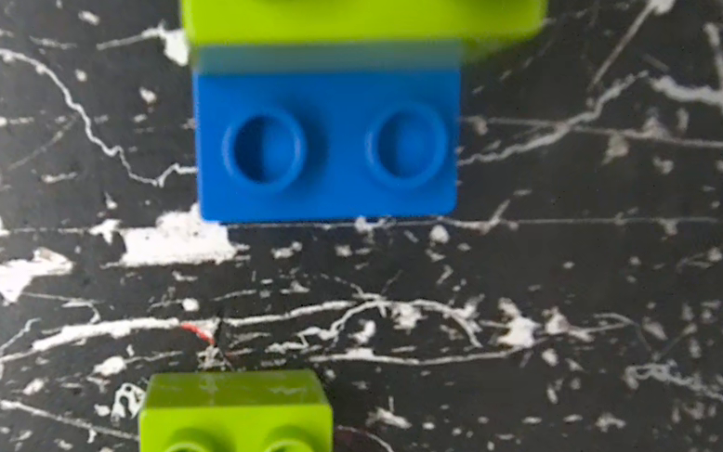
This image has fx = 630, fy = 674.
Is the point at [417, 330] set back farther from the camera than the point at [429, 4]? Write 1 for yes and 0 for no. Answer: 1
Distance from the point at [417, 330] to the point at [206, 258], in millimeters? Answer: 42
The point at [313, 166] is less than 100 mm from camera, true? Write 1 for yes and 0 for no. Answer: 1
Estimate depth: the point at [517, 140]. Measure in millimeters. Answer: 123
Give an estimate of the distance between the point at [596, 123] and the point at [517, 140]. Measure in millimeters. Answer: 15
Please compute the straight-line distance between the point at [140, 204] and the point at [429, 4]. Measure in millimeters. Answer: 70
